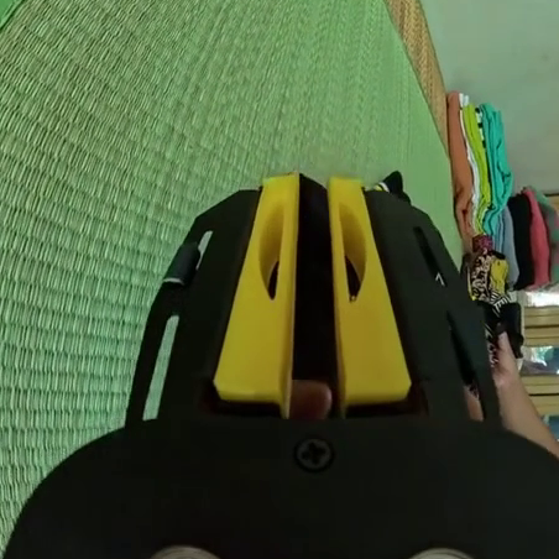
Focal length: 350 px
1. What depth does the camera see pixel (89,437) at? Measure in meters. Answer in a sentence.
I'd estimate 0.155 meters.
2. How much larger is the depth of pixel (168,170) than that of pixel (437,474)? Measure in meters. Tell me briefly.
By about 0.131 meters.
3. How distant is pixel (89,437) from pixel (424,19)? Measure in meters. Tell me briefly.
~1.157 meters
